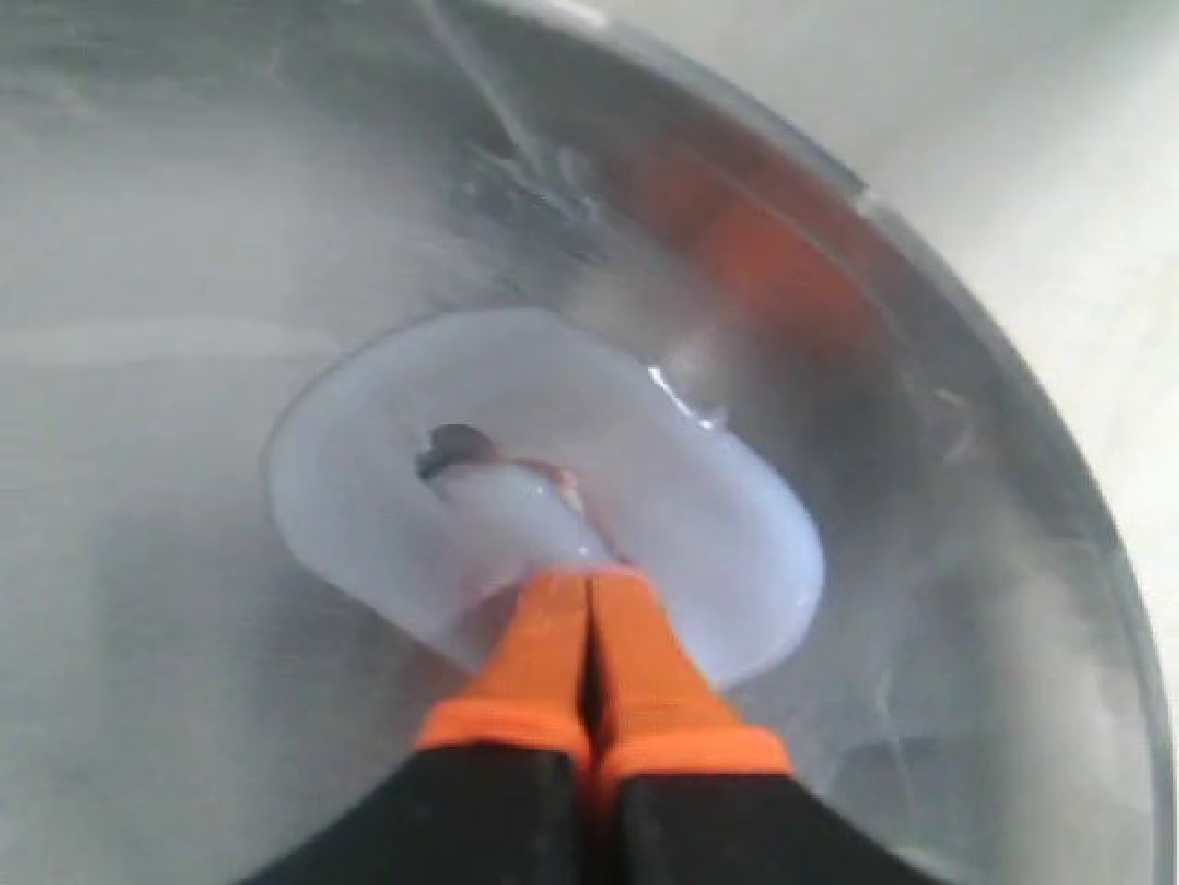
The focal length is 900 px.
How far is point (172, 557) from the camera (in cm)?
11.1
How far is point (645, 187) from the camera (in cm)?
11.0
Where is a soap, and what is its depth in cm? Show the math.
Position in the image: (360, 471)
Edges: (329, 371), (774, 664)
Size in the image = √((774 - 329)² + (664 - 371)²) = 533 px
Real size ≈ 7.1 cm
Distance = focal length × real size / size in the image = 900 × 7.1 / 533 = 12.0 cm
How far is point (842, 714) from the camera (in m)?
0.12
